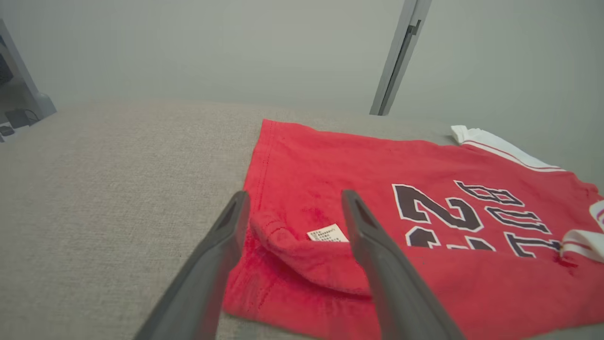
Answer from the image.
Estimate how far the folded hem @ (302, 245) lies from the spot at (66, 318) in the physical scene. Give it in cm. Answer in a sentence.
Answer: The distance separating the spot at (66, 318) and the folded hem @ (302, 245) is roughly 14.2 cm.
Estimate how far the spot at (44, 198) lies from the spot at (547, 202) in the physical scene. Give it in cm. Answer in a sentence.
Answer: The distance separating the spot at (547, 202) and the spot at (44, 198) is roughly 49.1 cm.
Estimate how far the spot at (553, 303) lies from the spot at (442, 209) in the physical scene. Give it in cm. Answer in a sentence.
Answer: The distance separating the spot at (442, 209) and the spot at (553, 303) is roughly 9.9 cm.
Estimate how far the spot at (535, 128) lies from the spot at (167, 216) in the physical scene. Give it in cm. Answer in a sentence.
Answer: The distance separating the spot at (167, 216) and the spot at (535, 128) is roughly 111.2 cm.
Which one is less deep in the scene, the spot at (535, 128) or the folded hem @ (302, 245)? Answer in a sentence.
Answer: Of the spot at (535, 128) and the folded hem @ (302, 245), the shallower in depth is the folded hem @ (302, 245).
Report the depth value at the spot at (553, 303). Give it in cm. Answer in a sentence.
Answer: The spot at (553, 303) appears at a camera distance of 15.1 cm.
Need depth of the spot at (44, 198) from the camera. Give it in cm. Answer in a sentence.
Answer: The spot at (44, 198) has a depth from the camera of 18.3 cm.
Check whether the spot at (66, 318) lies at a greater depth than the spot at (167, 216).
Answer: No.
